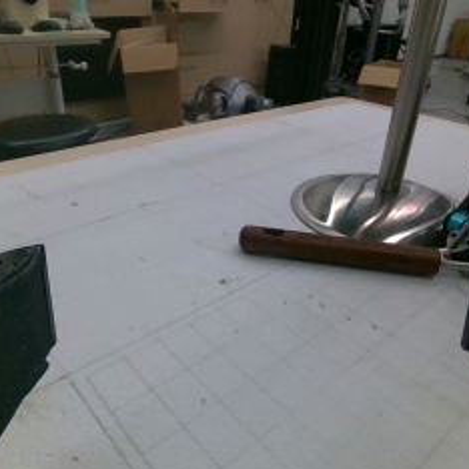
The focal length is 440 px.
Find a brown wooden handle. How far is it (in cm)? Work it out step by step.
Location: (265, 241)
Edge pixels: (239, 238), (440, 264)
Size in the image = √((440 − 239)² + (264 − 238)²) = 203 px
Real size ≈ 13.1 cm
Depth = focal length × real size ÷ size in the image = 440 × 13.1 ÷ 203 = 28.4 cm
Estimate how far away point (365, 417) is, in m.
0.184
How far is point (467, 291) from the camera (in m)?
0.274
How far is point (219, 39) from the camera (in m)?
2.522
